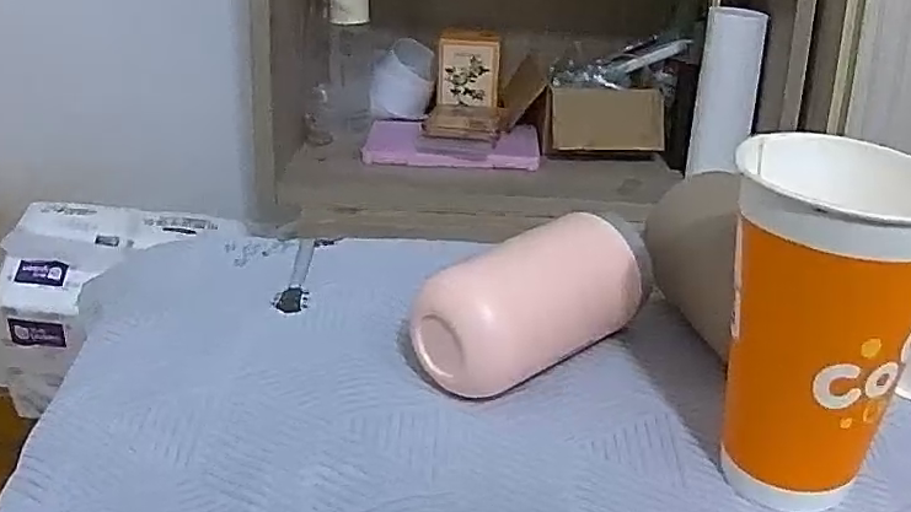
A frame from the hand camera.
> Measuring horizontal pixel position from the image's left edge, is the orange cup at (847,230) farther from that edge than the pink tumbler at (505,313)?
A) no B) yes
B
> Suppose the pink tumbler at (505,313) is rotated so it points at the orange cup at (847,230). Does it then point right or left in the camera's view?
A) left B) right
B
